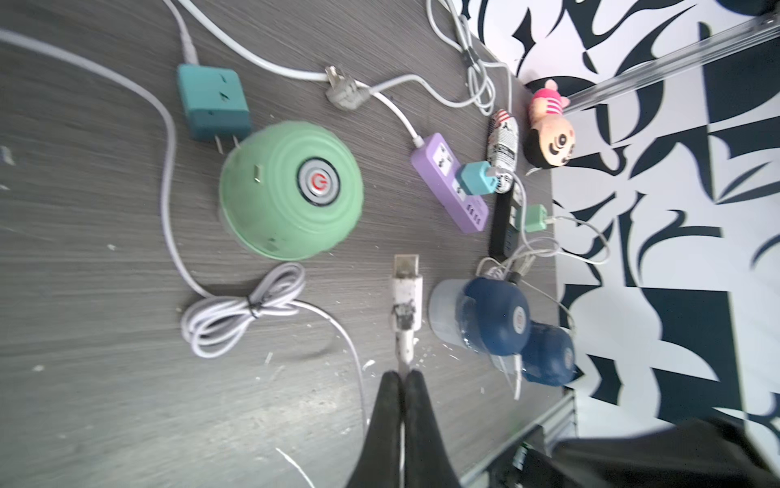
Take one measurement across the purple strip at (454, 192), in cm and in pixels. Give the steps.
Physical span ≈ 15.6 cm
Edges: (423, 144), (479, 231)
Span in pixels = √((479 − 423)² + (231 − 144)²) = 103 px
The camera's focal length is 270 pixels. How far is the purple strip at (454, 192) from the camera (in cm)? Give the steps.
Depth = focal length × physical span / span in pixels = 270 × 15.6 / 103 = 40.9 cm
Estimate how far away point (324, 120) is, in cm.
30.0
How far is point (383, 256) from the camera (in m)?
0.339
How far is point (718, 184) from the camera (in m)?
0.573
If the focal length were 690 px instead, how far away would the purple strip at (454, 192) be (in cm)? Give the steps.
Depth = focal length × physical span / span in pixels = 690 × 15.6 / 103 = 104.5 cm
